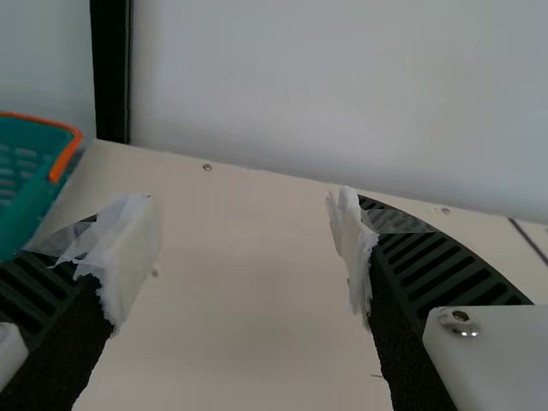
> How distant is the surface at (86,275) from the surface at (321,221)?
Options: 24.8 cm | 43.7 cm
43.7 cm
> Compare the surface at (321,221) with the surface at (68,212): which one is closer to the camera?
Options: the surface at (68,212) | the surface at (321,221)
the surface at (68,212)
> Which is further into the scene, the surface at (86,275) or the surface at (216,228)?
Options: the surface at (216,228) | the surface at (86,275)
the surface at (216,228)
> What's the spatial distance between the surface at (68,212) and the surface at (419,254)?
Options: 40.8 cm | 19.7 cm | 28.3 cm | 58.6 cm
40.8 cm
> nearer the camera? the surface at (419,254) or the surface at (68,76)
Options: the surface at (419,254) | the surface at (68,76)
the surface at (419,254)
